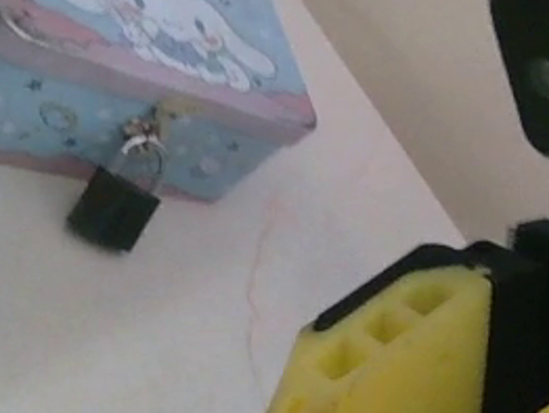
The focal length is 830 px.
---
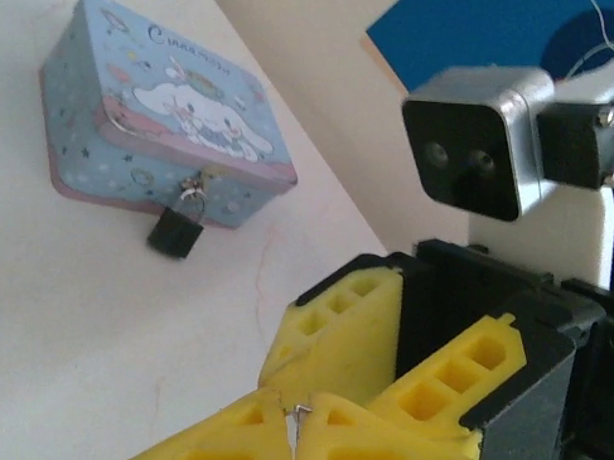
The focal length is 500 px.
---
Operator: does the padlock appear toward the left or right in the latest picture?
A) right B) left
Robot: B
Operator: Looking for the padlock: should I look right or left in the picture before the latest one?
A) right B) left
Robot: B
